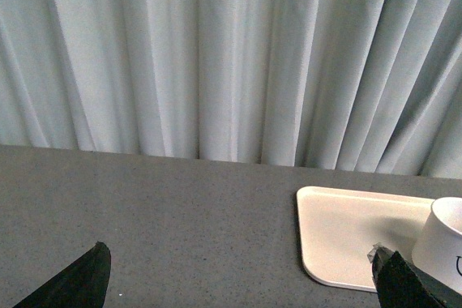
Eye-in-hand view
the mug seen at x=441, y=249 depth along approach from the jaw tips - 7.4 inches.
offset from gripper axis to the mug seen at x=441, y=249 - Right: 9.5 inches; down: 6.4 inches.
